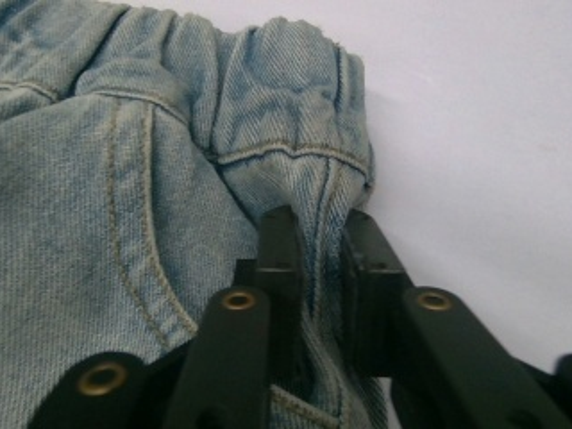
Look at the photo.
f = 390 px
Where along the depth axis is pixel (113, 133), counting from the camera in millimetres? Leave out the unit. 97
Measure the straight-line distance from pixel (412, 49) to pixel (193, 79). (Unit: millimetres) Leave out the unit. 88
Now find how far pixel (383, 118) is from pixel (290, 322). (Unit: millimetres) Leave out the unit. 91
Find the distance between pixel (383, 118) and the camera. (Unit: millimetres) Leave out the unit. 139
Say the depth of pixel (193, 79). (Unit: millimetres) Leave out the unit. 121
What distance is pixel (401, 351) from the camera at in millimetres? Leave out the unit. 69
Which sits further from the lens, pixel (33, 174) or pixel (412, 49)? pixel (412, 49)
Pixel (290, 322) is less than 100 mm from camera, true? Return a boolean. True
